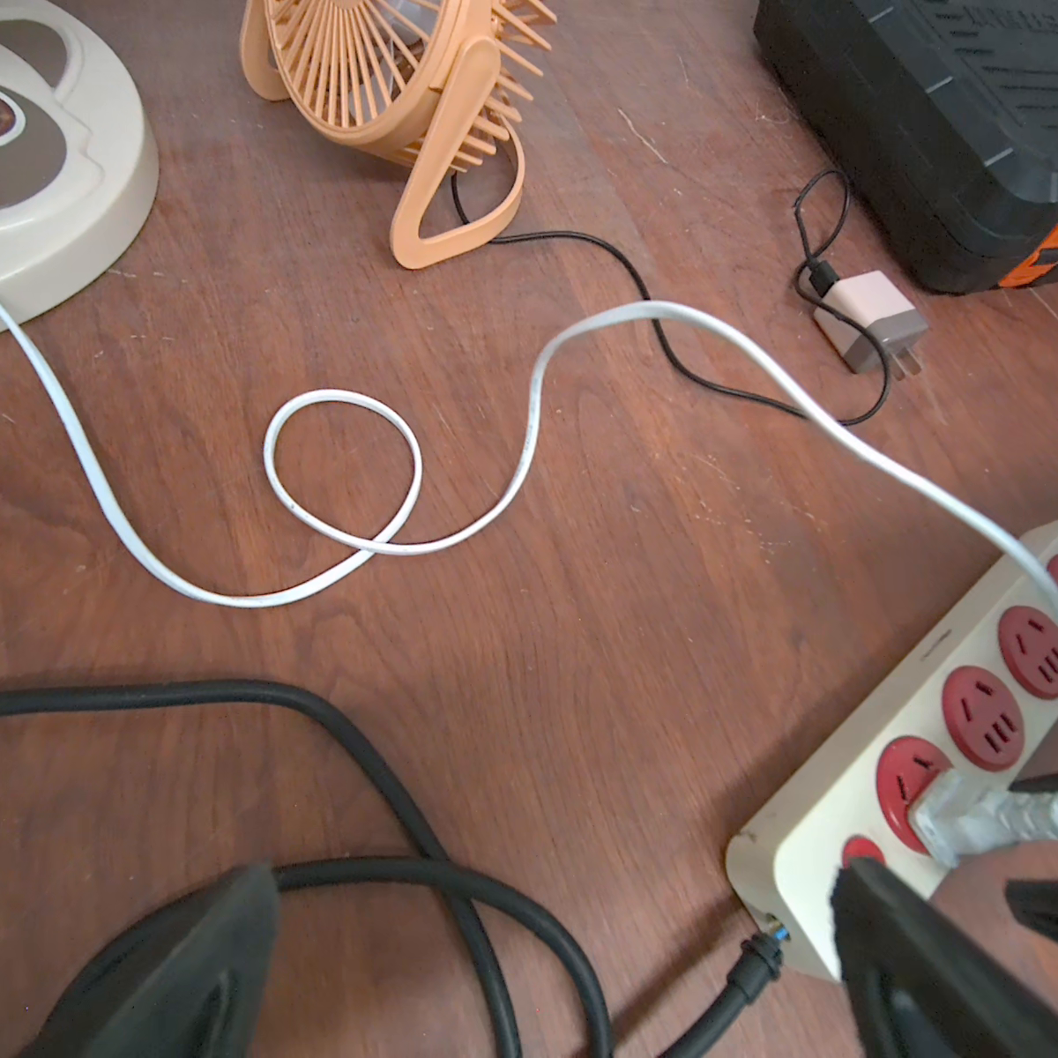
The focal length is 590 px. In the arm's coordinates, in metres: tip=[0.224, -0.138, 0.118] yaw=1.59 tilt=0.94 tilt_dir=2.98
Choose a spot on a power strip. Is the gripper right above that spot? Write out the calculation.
Power strip: at (968, 703)
Where the gripper would land: (480, 864)
Gap right in the image ≈ 0.175 m
Gap up in the image ≈ 0.048 m
Image right, in the arm's axes = (cos(yaw), sin(yaw)) = (cos(1.59), sin(1.59)) = (-0.019, 1.000)
Image up, in the arm's axes = (-sin(yaw), cos(yaw)) = (-1.000, -0.019)
Move = gap right * image right + gap up * image up = 0.175 * (-0.019, 1.000) + 0.048 * (-1.000, -0.019) = (-0.051, 0.174) m
New position = tip + move = (0.224, -0.138) + (-0.051, 0.174) = (0.173, 0.036) m
Distance to move = sqrt((-0.051)^2 + 0.174^2) = 0.181 m
Lined up (within 0.02 m)? 0.181 >= 0.02, so no
